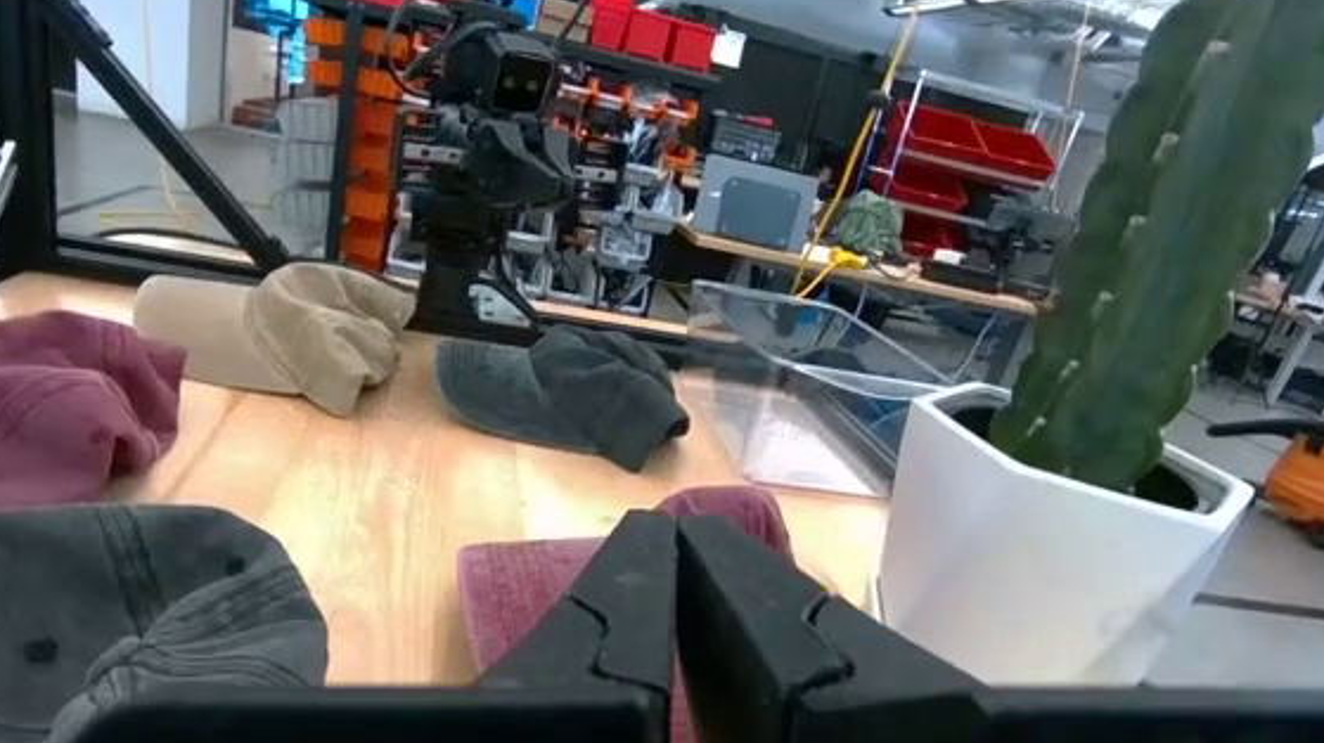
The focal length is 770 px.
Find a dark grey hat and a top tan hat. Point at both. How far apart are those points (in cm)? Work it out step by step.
Dark grey hat: at (574, 393), depth ~ 55.6 cm
Top tan hat: at (294, 334), depth ~ 52.9 cm
Gap across the image ~ 19.6 cm
Depth gap = 55.6 - 52.9 = 2.7 cm
Straight-line distance = sqrt(gap across the image**2 + depth gap**2) = sqrt(19.6**2 + 2.7**2) = 19.8 cm
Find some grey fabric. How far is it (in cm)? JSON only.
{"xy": [27, 616], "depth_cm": 26.7}
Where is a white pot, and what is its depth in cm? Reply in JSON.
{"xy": [1048, 571], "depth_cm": 30.8}
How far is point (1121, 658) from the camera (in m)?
0.318
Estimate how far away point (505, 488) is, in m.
0.476
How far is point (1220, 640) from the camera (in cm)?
219.6
